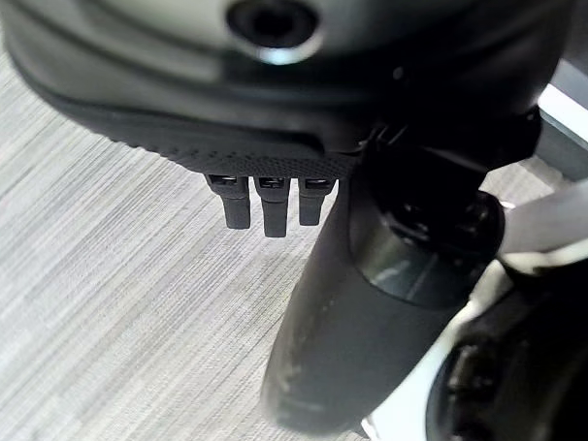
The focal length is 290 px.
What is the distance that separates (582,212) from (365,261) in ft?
0.262

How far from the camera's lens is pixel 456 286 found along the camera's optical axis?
6.7 centimetres

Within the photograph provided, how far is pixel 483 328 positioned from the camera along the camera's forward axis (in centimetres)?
10.2

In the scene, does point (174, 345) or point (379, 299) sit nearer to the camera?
point (379, 299)

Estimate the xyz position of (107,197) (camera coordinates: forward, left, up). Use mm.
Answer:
(647, 396, 49)

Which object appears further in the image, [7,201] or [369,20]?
[7,201]

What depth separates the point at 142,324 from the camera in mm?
577

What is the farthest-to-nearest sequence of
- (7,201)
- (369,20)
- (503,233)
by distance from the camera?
(7,201) > (503,233) > (369,20)

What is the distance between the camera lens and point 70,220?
0.644 metres

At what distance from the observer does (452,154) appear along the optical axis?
6.5cm

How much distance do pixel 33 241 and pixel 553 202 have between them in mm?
843

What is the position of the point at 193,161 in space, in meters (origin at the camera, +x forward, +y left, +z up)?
(0.073, 0.024, 0.014)

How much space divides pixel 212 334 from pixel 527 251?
558 mm

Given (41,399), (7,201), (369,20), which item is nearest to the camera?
(369,20)

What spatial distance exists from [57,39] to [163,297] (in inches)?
23.83

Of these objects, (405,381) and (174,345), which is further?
(174,345)

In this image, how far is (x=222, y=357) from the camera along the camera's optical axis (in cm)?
54.8

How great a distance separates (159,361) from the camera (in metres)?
0.558

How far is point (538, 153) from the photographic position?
52.2 centimetres

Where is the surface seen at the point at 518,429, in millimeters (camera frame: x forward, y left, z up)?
(79, -64, -60)

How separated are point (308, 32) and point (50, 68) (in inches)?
1.81

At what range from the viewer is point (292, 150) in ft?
0.215

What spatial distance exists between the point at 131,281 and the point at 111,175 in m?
0.236
